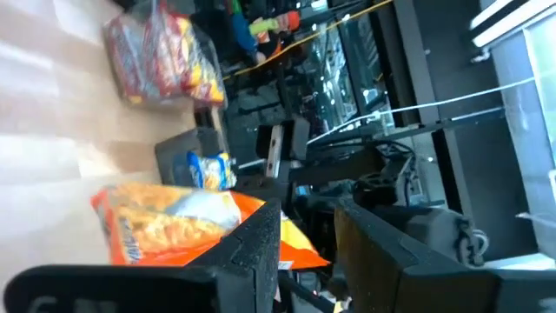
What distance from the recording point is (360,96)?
11.143ft

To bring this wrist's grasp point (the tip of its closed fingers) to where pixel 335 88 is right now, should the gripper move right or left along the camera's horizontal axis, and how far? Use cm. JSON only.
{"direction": "right", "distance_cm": 66.5}

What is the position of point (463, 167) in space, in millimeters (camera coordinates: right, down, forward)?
(2045, 89, 3120)

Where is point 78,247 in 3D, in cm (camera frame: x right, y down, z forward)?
(-22.3, 9.7, 30.7)

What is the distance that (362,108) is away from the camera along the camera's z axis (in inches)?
133.94

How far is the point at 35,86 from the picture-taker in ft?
0.99

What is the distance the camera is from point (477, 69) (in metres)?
3.02

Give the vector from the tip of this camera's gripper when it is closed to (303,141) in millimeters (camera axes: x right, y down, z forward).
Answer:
(10, -35, 133)

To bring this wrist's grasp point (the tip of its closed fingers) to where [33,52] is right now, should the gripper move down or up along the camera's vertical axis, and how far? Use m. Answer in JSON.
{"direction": "up", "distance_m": 0.137}

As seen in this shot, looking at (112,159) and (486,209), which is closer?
(112,159)

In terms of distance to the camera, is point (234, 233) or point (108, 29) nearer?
point (234, 233)

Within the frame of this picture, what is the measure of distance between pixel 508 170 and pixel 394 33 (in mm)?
1971

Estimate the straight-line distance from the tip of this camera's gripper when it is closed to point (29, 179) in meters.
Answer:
0.30

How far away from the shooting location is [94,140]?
36.3 centimetres

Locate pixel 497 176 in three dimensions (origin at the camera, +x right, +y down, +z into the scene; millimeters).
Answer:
(2382, 192, 3059)

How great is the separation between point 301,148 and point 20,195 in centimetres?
26.6

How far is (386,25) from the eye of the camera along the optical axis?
10.571 ft

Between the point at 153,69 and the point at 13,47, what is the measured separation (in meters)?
0.16

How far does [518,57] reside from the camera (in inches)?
106.85

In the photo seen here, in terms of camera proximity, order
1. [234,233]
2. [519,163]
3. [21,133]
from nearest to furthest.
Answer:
[234,233] < [21,133] < [519,163]

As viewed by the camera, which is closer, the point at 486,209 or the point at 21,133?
the point at 21,133

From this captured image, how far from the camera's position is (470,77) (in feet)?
9.98

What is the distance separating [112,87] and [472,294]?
0.49 meters

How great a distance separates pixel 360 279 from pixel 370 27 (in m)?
3.77

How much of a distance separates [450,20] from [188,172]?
3.62 meters

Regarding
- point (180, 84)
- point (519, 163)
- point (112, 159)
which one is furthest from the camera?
point (519, 163)

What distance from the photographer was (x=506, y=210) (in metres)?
3.05
